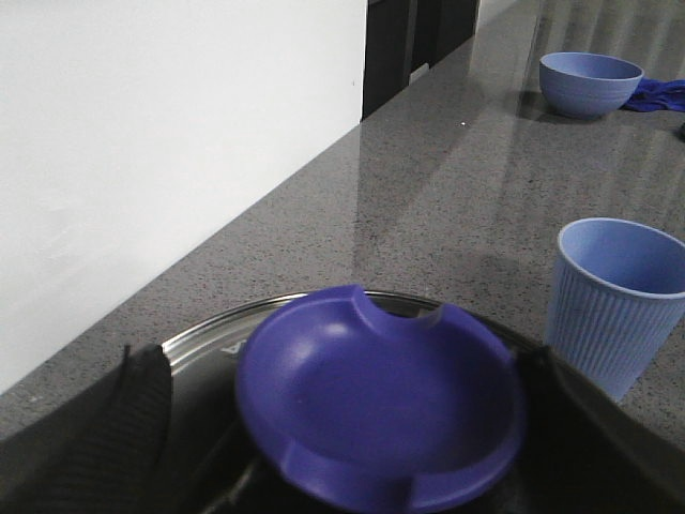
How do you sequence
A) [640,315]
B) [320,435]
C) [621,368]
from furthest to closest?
[621,368] → [640,315] → [320,435]

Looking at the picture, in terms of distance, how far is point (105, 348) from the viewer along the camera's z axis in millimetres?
362

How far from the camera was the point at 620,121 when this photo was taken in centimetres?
78.3

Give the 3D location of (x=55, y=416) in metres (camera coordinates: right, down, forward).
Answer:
(-0.041, 0.026, 0.075)

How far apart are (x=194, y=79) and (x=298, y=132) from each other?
0.613 feet

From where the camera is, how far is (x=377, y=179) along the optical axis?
600 mm

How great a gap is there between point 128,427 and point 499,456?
2.49 inches

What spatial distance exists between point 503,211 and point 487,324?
346 millimetres

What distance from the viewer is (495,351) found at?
4.60 inches

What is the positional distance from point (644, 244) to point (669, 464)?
0.314m

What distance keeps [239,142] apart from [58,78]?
19.6 centimetres

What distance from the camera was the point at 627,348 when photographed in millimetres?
316

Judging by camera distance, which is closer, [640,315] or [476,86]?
[640,315]

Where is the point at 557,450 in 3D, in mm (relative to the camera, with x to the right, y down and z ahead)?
(35, 35, 87)

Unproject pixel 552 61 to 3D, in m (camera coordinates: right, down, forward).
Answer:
(0.321, -0.263, 0.811)

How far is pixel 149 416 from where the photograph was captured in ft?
0.294

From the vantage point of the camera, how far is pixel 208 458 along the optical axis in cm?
16.3

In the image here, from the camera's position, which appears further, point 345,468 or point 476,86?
point 476,86

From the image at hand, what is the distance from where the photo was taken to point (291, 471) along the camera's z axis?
0.315ft

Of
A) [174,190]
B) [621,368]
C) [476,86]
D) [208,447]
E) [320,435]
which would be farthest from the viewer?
[476,86]

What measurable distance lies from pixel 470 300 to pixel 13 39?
0.356 metres

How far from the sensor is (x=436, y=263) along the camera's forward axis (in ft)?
1.546

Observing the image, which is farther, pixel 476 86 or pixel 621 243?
pixel 476 86
